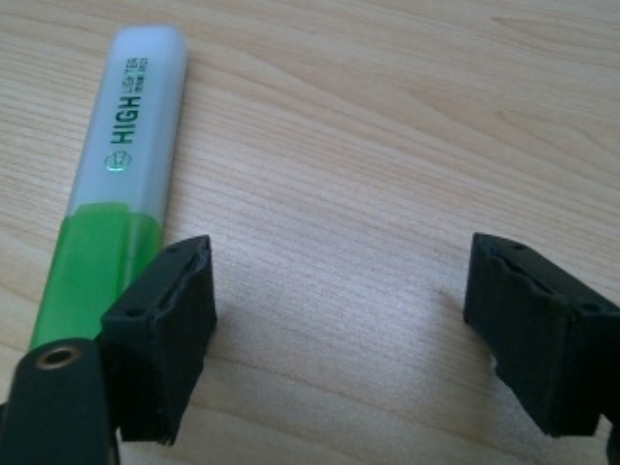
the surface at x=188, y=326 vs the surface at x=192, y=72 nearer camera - The surface at x=188, y=326
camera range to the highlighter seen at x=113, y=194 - 10.9 cm
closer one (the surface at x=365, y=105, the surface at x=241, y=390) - The surface at x=241, y=390
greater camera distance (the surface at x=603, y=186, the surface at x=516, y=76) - The surface at x=516, y=76
